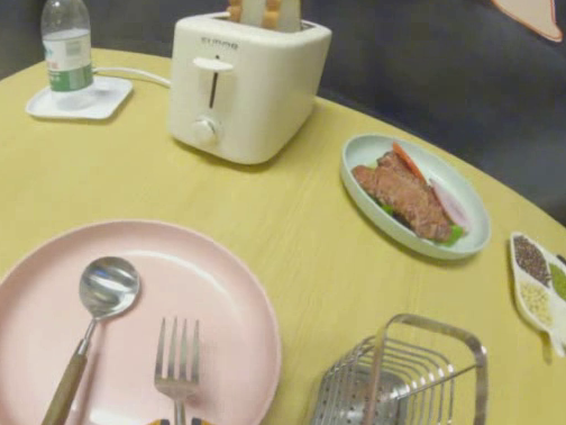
the surface at (362,232) depth estimate - 14.7 in
the round pink plate @ (234,310) depth estimate - 10.2 in
the surface at (263,392) depth estimate - 7.9 in
the brown wooden handle @ (79,367) depth estimate - 6.9 in
the cream toaster @ (245,86) depth estimate - 12.7 in
the surface at (465,244) depth estimate - 15.4 in
